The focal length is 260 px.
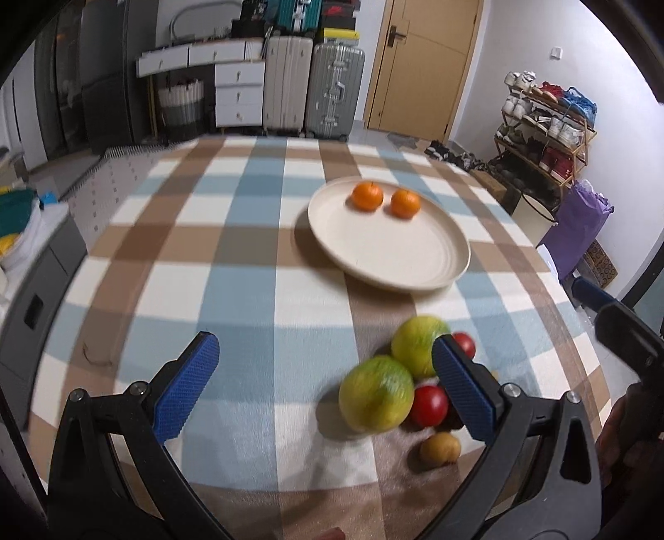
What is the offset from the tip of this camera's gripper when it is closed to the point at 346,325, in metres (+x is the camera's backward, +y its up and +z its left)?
(-0.080, -0.021, -0.018)

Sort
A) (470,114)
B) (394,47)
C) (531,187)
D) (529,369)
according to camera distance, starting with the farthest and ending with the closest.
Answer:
1. (470,114)
2. (394,47)
3. (531,187)
4. (529,369)

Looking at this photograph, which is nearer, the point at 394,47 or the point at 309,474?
the point at 309,474

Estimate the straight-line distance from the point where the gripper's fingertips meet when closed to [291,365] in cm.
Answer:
7.0

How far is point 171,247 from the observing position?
24.3cm

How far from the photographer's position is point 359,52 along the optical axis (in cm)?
126.9

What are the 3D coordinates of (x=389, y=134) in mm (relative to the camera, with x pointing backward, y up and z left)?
(-2162, 1184, -612)

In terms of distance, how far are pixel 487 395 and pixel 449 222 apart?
0.963 ft

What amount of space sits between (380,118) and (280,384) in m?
2.48

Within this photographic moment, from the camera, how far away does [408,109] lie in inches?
80.73

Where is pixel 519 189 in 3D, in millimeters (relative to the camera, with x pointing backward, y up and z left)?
(-1216, 444, -1224)

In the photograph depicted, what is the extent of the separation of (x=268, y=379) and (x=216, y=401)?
43mm

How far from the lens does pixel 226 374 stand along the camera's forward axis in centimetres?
16.4

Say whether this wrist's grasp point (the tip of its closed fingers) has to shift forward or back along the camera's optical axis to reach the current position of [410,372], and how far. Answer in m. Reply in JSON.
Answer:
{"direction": "forward", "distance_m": 0.026}

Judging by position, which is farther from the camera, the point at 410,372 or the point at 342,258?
the point at 342,258

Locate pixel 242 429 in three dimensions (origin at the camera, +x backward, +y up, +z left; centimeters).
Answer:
(-13.8, -11.4, 5.6)

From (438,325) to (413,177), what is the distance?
0.36 m

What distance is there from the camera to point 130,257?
0.22 metres

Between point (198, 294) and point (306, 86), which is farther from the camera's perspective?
point (306, 86)

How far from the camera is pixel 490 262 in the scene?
30.5 cm

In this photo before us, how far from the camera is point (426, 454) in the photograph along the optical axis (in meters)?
0.12

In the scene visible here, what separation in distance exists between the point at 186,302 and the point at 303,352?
112mm

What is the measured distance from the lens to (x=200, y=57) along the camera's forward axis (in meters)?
1.14

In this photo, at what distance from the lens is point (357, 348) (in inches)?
7.73

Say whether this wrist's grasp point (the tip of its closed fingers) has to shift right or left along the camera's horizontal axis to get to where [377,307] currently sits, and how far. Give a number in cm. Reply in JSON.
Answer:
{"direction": "right", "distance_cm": 4.9}

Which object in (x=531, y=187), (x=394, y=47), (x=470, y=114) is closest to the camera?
(x=531, y=187)

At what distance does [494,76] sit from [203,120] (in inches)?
99.53
